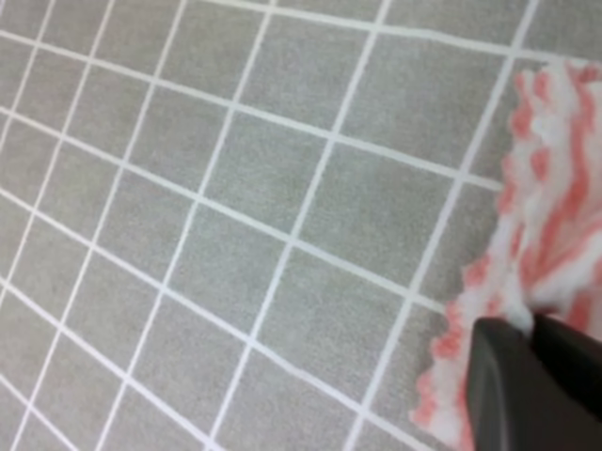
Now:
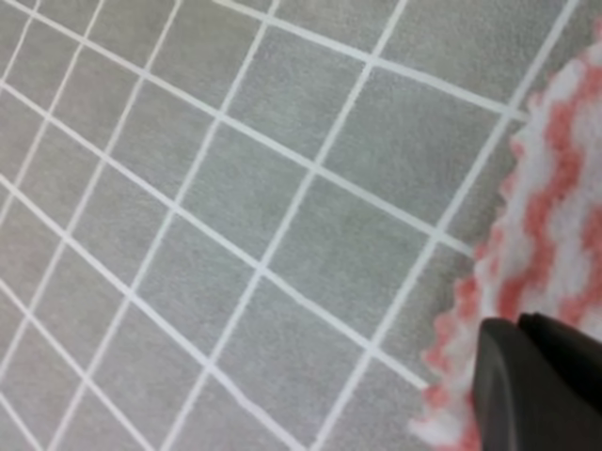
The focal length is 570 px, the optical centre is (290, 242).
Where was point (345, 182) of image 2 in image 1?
[321, 252]
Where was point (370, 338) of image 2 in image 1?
[360, 401]
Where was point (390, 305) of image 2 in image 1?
[376, 367]
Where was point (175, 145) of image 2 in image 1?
[158, 230]
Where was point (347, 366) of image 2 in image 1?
[342, 431]
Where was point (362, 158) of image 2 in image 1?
[334, 228]
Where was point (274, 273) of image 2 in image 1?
[263, 345]
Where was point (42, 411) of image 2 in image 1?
out of view
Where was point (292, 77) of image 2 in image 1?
[261, 158]
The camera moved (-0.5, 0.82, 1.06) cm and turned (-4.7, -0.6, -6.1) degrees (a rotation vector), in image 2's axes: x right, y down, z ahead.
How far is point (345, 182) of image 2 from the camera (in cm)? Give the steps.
Match in image 1: (321, 252)
Lens distortion: small
Corrected for the turn = (321, 252) rotated by (4.7, 0.6, 6.1) degrees = (328, 209)
Disparity in y = 209 - 182 = 27 px
Pixels from centre = 209 - 242 = -33 px
Depth = (focal length × move down - pixels from centre × move ahead) / disparity = (570 × 0.82 - (-33) × 1.06) / 27 = (467.4 - (-34.98)) / 27 = 502.38 / 27 = 18.6 cm
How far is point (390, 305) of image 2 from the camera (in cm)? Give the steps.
Match in image 1: (376, 367)
Lens distortion: small
Corrected for the turn = (376, 367) rotated by (4.7, 0.6, 6.1) degrees = (370, 328)
Disparity in y = 328 - 305 = 23 px
Pixels from centre = 328 - 242 = 86 px
Depth = (focal length × move down - pixels from centre × move ahead) / disparity = (570 × 0.82 - 86 × 1.06) / 23 = (467.4 - 91.16) / 23 = 376.24 / 23 = 16.4 cm
